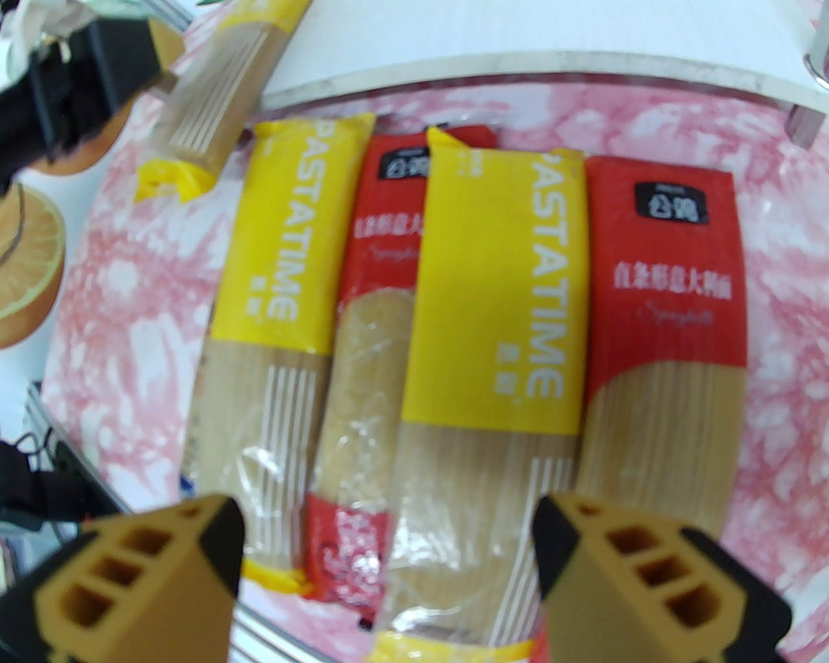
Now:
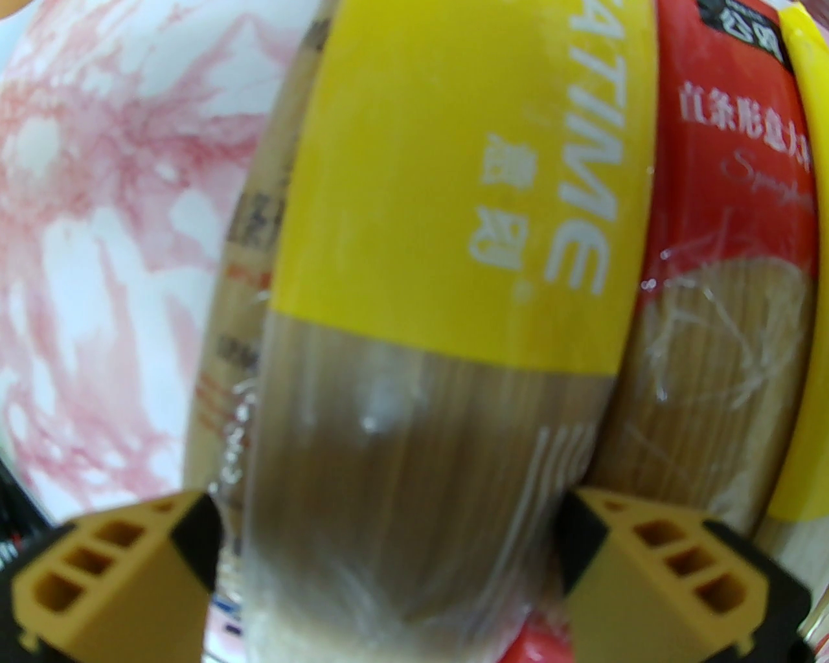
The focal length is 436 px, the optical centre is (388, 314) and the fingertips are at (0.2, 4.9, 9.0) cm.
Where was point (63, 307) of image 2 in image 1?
[142, 365]
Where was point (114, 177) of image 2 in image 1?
[168, 298]
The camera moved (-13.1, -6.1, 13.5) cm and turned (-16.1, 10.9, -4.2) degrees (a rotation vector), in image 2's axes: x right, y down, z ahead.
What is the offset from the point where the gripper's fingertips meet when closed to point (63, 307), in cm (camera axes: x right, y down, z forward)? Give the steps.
Same point in image 1: (142, 365)
Lens distortion: too large to triangulate
Depth ≈ 16.5 cm
Right of the camera ≈ -15.9 cm
Down from the camera ≈ -0.3 cm
Offset = (right, down, depth) − fingertips = (-15.9, -0.3, 16.5) − (0.2, 4.9, 9.0) = (-16.1, -5.2, 7.5) cm
Between the fingers? no
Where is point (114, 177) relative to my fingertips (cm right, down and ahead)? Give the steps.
Same point in image 1: (168, 298)
Lens distortion: too large to triangulate
Depth ≈ 15.6 cm
Right of the camera ≈ -12.2 cm
Down from the camera ≈ -6.1 cm
Offset = (right, down, depth) − fingertips = (-12.2, -6.1, 15.6) − (0.2, 4.9, 9.0) = (-12.4, -11.0, 6.6) cm
Between the fingers? no
